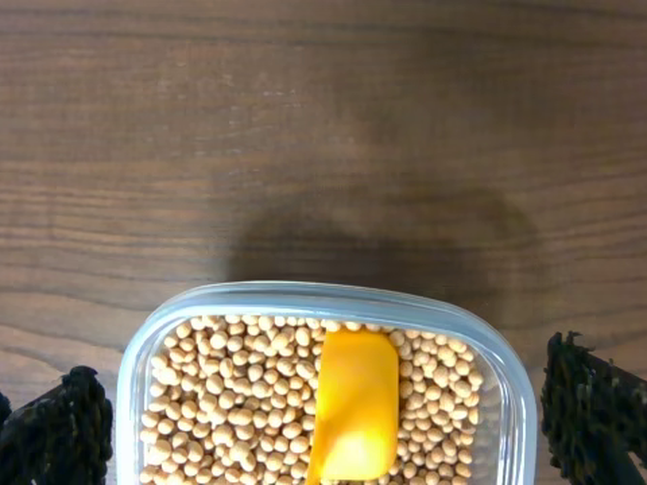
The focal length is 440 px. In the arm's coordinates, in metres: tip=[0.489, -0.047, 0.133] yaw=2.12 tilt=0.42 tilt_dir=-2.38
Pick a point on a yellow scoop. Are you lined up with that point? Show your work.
Yellow scoop: pixel (352, 456)
Going straight down, the gripper lands at: (331, 324)
Error right in the image: about 0.009 m
Error up in the image: about -0.045 m
Image right, in the arm's axes = (cos(yaw), sin(yaw)) = (cos(2.12), sin(2.12)) = (-0.522, 0.853)
Image up, in the arm's axes = (-sin(yaw), cos(yaw)) = (-0.853, -0.522)
Move = error right * image right + error up * image up = 0.009 * (-0.522, 0.853) + (-0.045) * (-0.853, -0.522) = (0.034, 0.031) m
New position = tip + move = (0.489, -0.047) + (0.034, 0.031) = (0.523, -0.016) m
Length of the move = sqrt(0.034^2 + 0.031^2) = 0.046 m
Lined up (within 0.02 m)? 0.046 >= 0.02, so no
